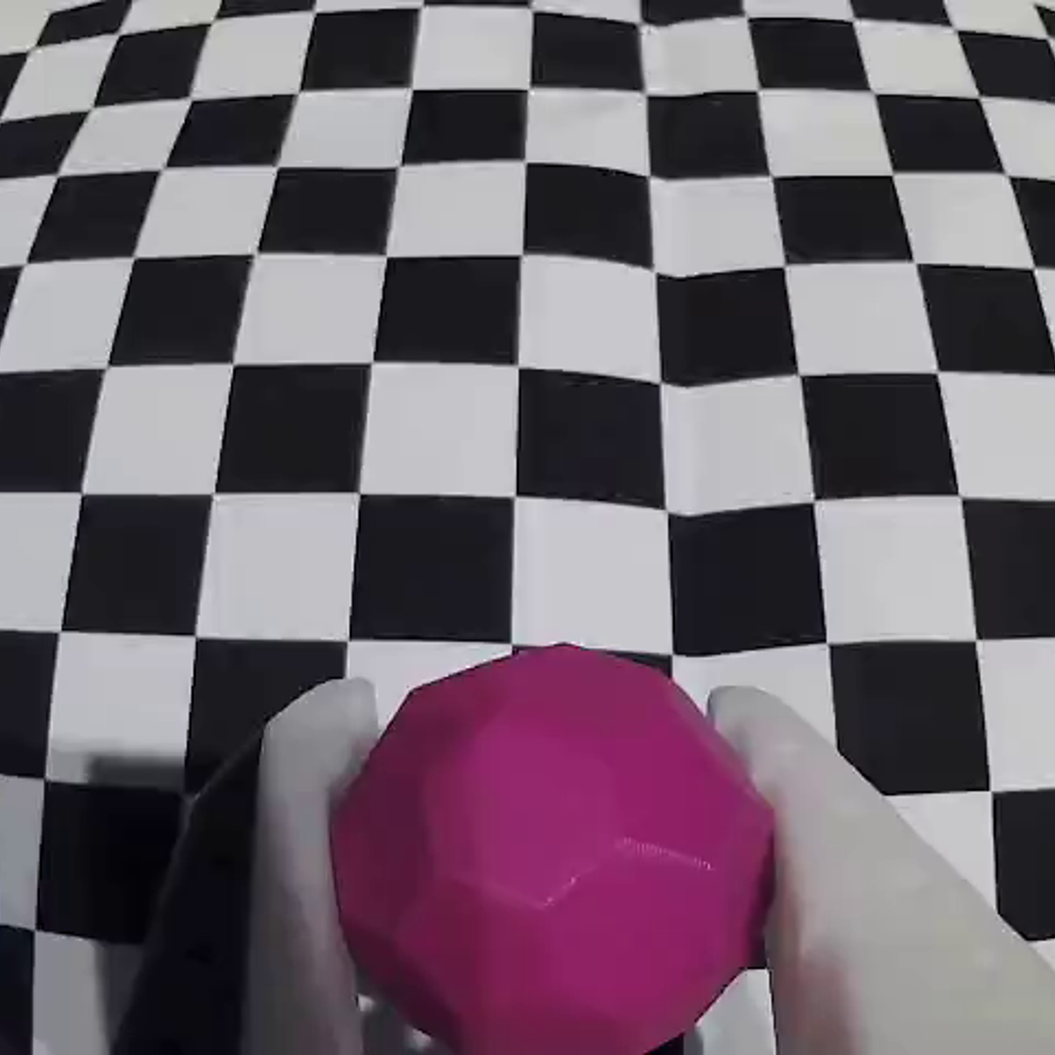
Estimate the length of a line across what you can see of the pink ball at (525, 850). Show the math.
True size ≈ 3.5 cm
Edges: (332, 850), (770, 850)
Size in the image = 770 − 332 = 438 px
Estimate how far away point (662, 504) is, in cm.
15.9
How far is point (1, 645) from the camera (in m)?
0.143
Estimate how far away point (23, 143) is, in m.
0.183
